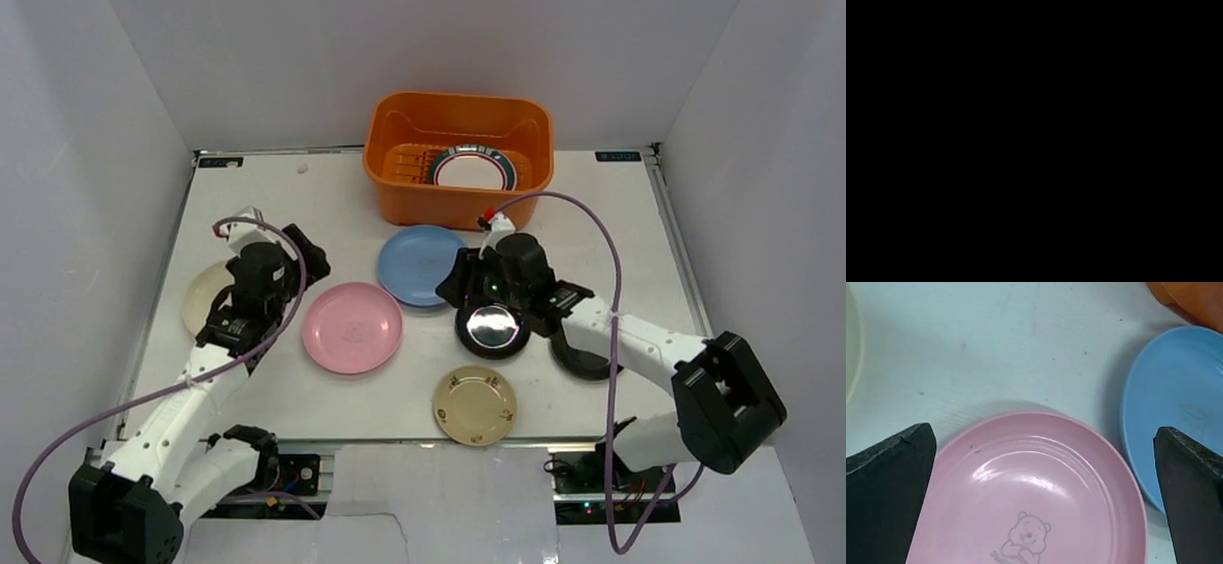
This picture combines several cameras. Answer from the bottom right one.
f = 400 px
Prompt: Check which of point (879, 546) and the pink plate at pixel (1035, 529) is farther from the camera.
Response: the pink plate at pixel (1035, 529)

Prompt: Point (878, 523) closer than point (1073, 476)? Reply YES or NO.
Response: YES

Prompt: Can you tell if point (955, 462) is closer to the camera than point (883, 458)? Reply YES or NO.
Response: NO

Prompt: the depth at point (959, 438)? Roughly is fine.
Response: 29 cm

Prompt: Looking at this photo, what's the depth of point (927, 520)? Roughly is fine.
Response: 30 cm

